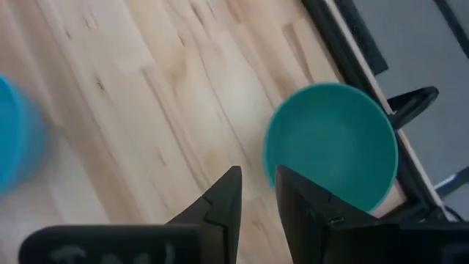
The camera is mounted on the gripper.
Is the teal bowl at (331, 136) leftward or rightward of the gripper? Answer in a sentence. Answer: To center on the teal bowl at (331, 136), the arm must translate right.
Tell me the along-axis distance from the gripper's tips to the teal bowl at (331, 136). [inches] Answer in a sentence. Answer: The approach depth from the fingertips to the teal bowl at (331, 136) is about 7.3 in.
